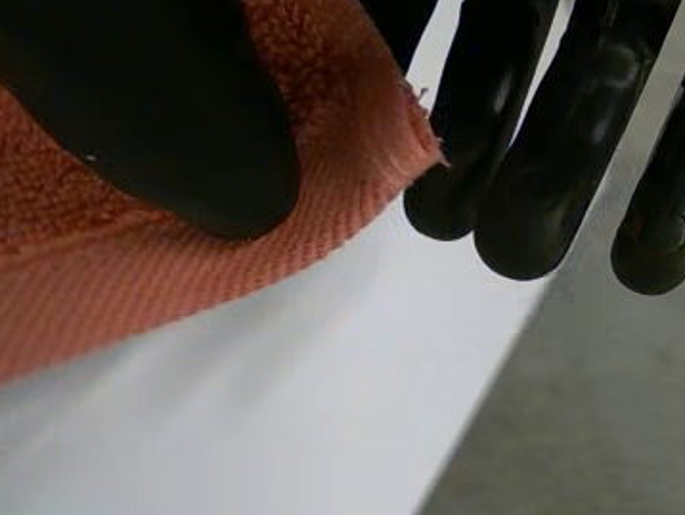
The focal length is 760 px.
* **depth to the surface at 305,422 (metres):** 0.259
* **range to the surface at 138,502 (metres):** 0.204
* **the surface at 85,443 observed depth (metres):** 0.196
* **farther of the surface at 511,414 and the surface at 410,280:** surface at 511,414
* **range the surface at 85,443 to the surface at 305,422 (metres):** 0.083
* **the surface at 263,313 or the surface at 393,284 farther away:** surface at 393,284
